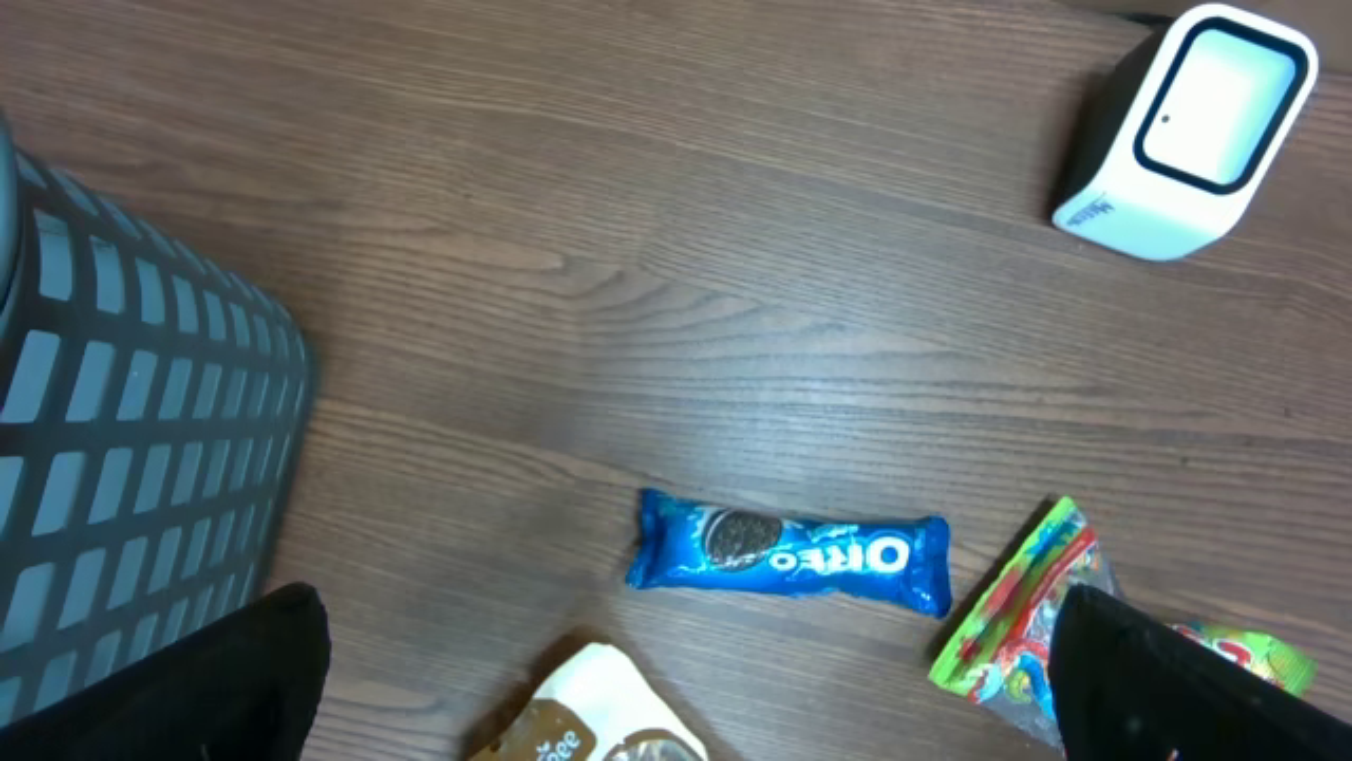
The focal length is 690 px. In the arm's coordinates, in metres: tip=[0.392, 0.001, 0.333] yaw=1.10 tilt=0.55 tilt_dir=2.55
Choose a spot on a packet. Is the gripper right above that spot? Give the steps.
Packet: pixel (715, 548)
Where the gripper would land: (636, 481)
Error right in the picture ≈ 0.045 m
Error up in the picture ≈ -0.035 m
Picture right, in the arm's axes = (cos(yaw), sin(yaw)) = (cos(1.10), sin(1.10)) = (0.454, 0.891)
Picture up, in the arm's axes = (-sin(yaw), cos(yaw)) = (-0.891, 0.454)
Move = error right × picture right + error up × picture up = 0.045 × (0.454, 0.891) + (-0.035) × (-0.891, 0.454) = (0.052, 0.024) m
New position = tip + move = (0.392, 0.001) + (0.052, 0.024) = (0.444, 0.025) m
Distance to move = √(0.052² + 0.024²) = 0.057 m
Lined up (within 0.02 m)? 0.057 ≥ 0.02, so no
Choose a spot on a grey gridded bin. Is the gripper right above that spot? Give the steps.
Grey gridded bin: pixel (157, 362)
Where the gripper would land: (636, 481)
Error right in the picture ≈ -0.173 m
Error up in the picture ≈ 0.051 m
Picture right, in the arm's axes = (cos(yaw), sin(yaw)) = (cos(1.10), sin(1.10)) = (0.454, 0.891)
Picture up, in the arm's axes = (-sin(yaw), cos(yaw)) = (-0.891, 0.454)
Move = error right × picture right + error up × picture up = -0.173 × (0.454, 0.891) + 0.051 × (-0.891, 0.454) = (-0.124, -0.131) m
New position = tip + move = (0.392, 0.001) + (-0.124, -0.131) = (0.268, -0.130) m
Distance to move = √((-0.124)² + (-0.131)²) = 0.180 m
Lined up (within 0.02 m)? 0.180 ≥ 0.02, so no
